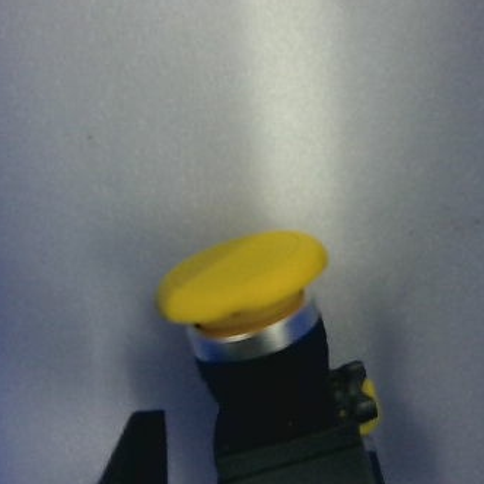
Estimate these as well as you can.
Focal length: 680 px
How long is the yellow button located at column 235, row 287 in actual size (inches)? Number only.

1.4

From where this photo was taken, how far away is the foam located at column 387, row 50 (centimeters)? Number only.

16.4

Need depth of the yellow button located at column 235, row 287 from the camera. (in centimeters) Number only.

14.2

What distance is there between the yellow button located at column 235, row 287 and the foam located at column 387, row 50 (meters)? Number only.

0.068

